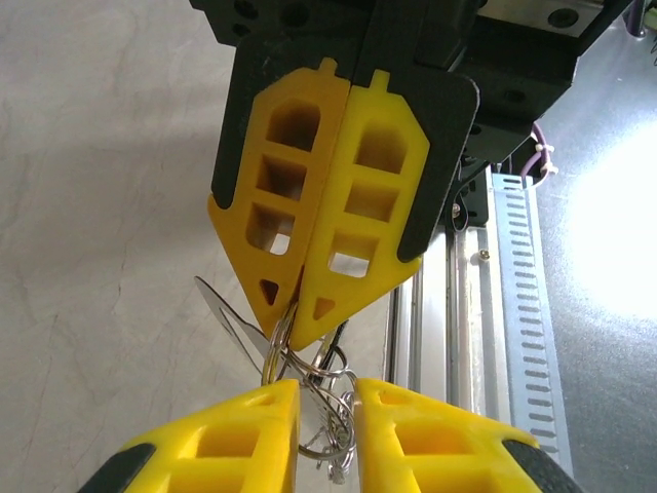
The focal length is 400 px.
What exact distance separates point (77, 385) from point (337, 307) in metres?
0.307

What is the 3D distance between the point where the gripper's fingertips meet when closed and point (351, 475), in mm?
230

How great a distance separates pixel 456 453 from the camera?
67 millimetres

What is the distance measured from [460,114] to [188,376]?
0.300m

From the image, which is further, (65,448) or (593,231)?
(593,231)

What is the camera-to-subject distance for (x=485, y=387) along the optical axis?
31.5 cm

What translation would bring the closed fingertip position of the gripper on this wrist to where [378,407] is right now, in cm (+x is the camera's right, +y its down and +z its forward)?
(1.0, -0.5, -1.7)

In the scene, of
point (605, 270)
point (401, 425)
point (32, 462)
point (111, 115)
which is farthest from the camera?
point (111, 115)

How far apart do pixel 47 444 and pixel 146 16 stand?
528 mm

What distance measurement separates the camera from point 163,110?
459mm

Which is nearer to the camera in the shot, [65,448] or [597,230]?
[65,448]

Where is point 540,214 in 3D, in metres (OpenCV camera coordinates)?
(0.215, -0.034, 0.396)

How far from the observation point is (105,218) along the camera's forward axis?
0.387 meters

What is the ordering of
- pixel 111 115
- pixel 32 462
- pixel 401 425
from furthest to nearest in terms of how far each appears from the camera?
pixel 111 115 → pixel 32 462 → pixel 401 425

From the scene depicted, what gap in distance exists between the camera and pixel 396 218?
8.7 centimetres

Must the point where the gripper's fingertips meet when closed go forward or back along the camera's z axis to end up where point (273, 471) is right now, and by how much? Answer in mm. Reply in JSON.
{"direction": "back", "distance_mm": 34}

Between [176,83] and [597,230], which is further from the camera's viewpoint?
[176,83]

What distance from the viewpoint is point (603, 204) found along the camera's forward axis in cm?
40.2

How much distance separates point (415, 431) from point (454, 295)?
0.298m

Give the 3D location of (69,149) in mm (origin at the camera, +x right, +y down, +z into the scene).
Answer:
(-272, -106, 429)

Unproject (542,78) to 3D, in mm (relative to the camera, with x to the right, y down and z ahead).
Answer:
(56, -43, 101)

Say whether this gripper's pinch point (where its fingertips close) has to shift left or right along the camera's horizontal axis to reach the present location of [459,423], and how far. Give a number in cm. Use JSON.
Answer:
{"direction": "right", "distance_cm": 2.3}

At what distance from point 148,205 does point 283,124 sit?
0.346 m

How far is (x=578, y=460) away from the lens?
0.956 ft

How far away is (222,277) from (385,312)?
146mm

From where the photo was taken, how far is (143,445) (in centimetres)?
6.4

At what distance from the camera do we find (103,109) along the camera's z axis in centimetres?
45.9
